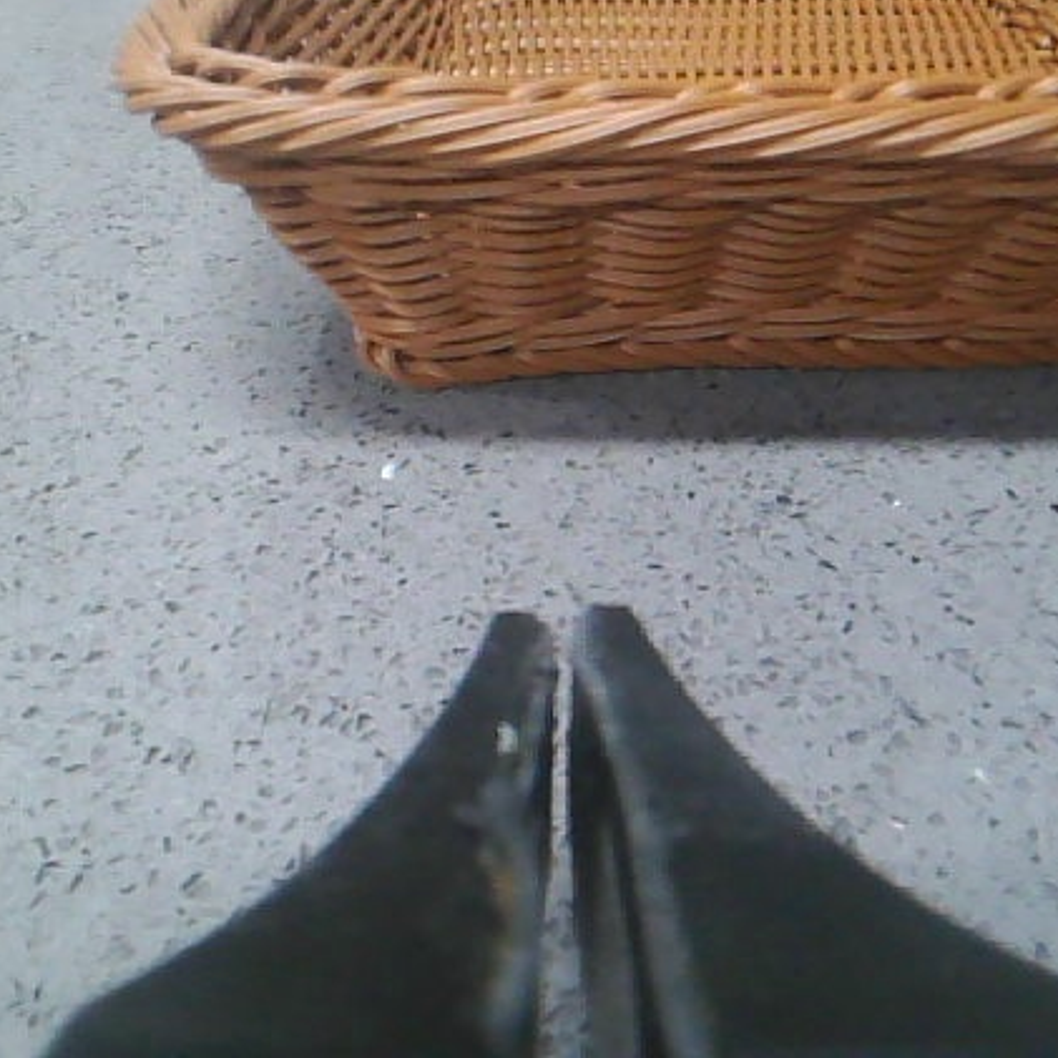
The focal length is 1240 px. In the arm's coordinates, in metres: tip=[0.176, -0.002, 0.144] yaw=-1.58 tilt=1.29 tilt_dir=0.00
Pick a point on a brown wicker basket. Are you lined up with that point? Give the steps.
Brown wicker basket: at (579, 109)
Spot straight below the gripper: (539, 993)
Gap right in the image ≈ 0.003 m
Gap up in the image ≈ 0.096 m
Image right, in the arm's axes = (cos(yaw), sin(yaw)) = (cos(-1.58), sin(-1.58)) = (-0.009, -1.000)
Image up, in the arm's axes = (-sin(yaw), cos(yaw)) = (1.000, -0.009)
Move = gap right · image right + gap up · image up = 0.003 · (-0.009, -1.000) + 0.096 · (1.000, -0.009) = (0.096, -0.004) m
Goal = tip + move = (0.176, -0.002) + (0.096, -0.004) = (0.272, -0.006) m
Distance to move = √(0.096² + (-0.004)²) = 0.096 m
Lined up (within 0.02 m)? 0.096 ≥ 0.02, so no
